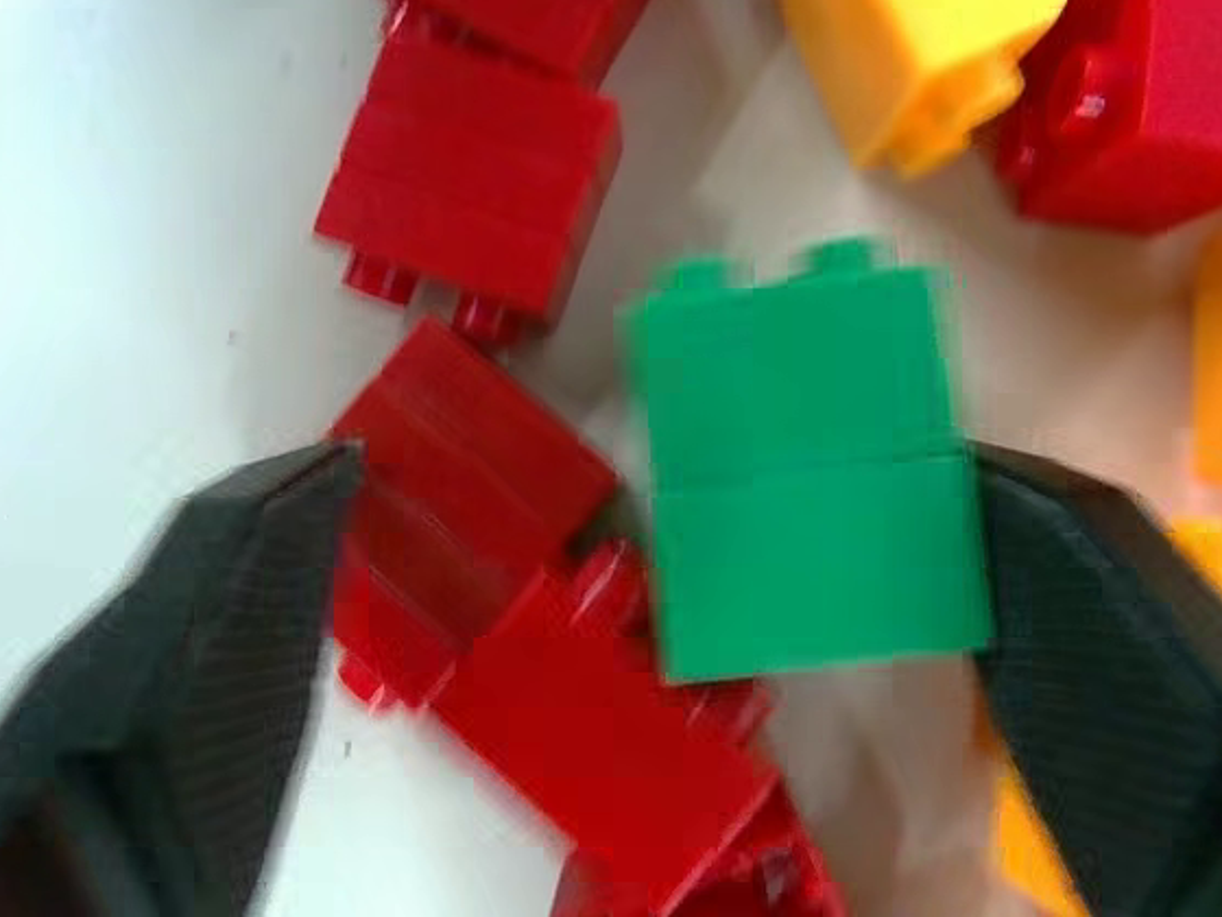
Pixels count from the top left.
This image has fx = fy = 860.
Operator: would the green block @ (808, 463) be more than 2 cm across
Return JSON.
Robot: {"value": true}
